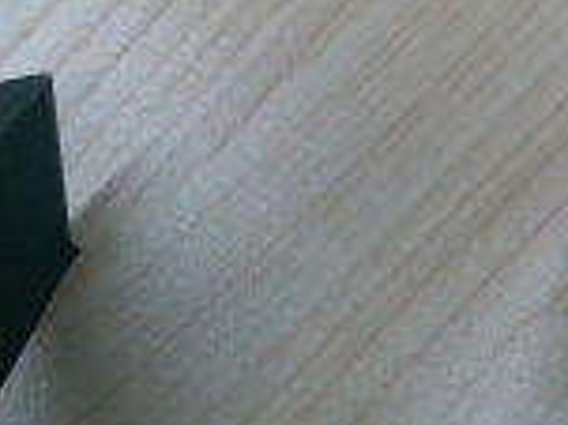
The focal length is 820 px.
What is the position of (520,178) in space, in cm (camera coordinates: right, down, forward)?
(3.1, -0.5, 10.7)

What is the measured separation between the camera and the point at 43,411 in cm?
10.0

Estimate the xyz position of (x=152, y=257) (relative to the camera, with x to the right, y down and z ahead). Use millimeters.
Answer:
(-17, 5, 105)

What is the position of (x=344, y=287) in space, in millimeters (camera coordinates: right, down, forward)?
(8, 9, 103)

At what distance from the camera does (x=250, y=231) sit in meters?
0.106

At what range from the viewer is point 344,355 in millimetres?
101

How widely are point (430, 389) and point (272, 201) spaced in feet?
0.100

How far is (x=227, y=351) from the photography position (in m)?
0.101

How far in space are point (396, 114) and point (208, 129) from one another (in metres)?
0.026

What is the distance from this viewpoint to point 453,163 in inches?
4.26

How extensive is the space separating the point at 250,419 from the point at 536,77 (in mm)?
60

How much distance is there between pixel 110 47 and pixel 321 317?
0.049 meters

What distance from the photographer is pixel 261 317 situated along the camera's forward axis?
102 mm

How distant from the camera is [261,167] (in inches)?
4.29

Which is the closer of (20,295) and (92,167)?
(20,295)

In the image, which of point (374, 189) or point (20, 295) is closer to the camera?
point (20, 295)

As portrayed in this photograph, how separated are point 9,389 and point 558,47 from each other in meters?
0.085

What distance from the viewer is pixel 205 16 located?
0.383 ft

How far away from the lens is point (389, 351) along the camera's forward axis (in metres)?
0.101
